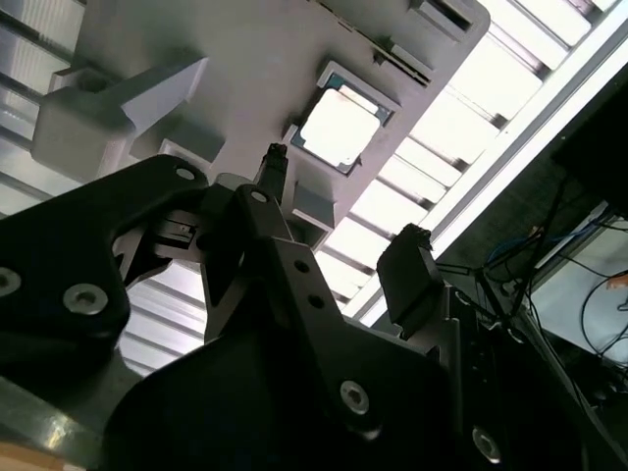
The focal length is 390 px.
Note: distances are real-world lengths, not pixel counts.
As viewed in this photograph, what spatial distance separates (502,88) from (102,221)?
27.3 cm

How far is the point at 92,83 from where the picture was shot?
0.829 feet

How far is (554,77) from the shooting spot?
0.260 meters

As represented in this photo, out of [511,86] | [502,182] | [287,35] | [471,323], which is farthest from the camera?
[502,182]

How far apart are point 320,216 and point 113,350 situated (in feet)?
0.724

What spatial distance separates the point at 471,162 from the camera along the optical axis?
0.295 meters

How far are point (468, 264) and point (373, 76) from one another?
1265 mm

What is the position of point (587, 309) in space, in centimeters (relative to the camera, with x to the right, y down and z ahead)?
(93.3, 25.8, 130.7)

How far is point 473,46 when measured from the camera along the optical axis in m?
0.244

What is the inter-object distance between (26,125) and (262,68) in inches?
7.25

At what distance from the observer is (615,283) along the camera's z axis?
1.228 meters

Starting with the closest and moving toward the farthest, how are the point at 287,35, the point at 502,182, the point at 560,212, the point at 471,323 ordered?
the point at 471,323, the point at 287,35, the point at 502,182, the point at 560,212

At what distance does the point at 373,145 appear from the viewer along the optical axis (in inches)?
11.05

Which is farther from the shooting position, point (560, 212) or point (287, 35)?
point (560, 212)

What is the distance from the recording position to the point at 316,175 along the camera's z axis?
29.5 cm

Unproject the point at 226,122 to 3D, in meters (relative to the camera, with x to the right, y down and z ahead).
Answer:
(-0.061, -0.079, 0.275)

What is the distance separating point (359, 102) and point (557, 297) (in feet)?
4.326

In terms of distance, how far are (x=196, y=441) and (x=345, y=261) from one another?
29.9 centimetres

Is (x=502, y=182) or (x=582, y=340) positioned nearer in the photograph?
(x=502, y=182)

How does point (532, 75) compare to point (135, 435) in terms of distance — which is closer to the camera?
point (135, 435)

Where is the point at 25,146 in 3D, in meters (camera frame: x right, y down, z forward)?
(-0.219, -0.067, 0.294)

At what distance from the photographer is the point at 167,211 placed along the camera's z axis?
97mm

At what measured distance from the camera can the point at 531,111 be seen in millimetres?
273
